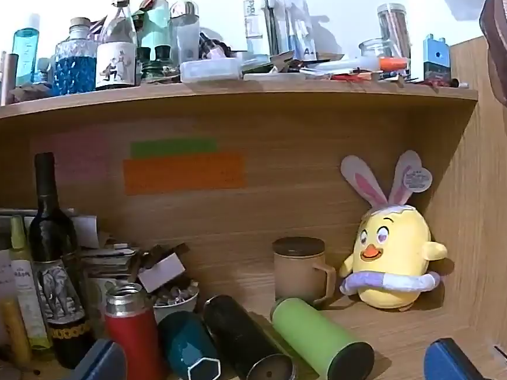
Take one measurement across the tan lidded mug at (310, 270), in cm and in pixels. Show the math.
Real size ≈ 10.6 cm
Edges: (274, 273), (335, 269)
Apparent size = sqrt((335 - 274)^2 + (273 - 269)^2) = 61 px
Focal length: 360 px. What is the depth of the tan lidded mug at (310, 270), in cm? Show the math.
Depth = focal length * real size / apparent size = 360 * 10.6 / 61 = 62.6 cm
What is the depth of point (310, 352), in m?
0.422
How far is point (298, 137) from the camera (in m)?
0.626
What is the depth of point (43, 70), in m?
0.447
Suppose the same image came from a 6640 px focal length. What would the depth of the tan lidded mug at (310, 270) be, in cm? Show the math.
Depth = focal length * real size / apparent size = 6640 * 10.6 / 61 = 1153.8 cm
